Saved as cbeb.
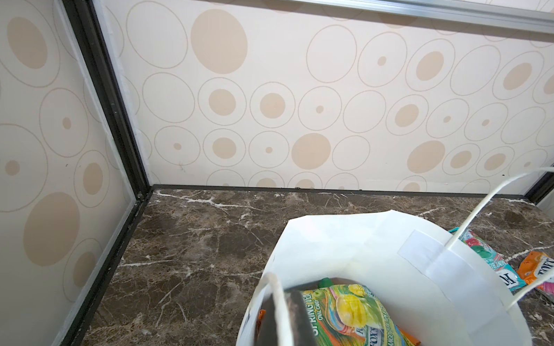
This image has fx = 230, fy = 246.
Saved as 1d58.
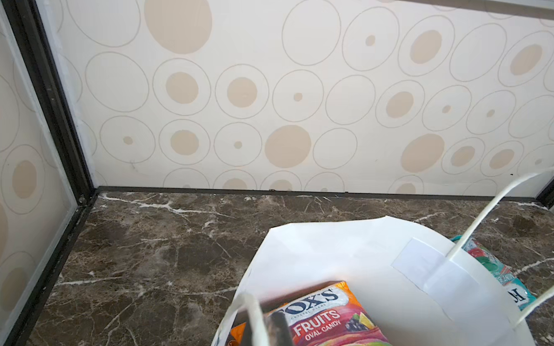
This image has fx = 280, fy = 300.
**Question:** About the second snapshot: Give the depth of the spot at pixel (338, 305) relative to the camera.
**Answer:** 275 mm

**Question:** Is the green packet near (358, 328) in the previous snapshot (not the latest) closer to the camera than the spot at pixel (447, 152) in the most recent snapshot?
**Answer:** Yes

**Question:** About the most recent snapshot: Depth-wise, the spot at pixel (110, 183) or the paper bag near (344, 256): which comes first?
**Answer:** The paper bag near (344, 256)

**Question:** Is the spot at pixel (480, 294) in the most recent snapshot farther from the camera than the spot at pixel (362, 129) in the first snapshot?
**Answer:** No

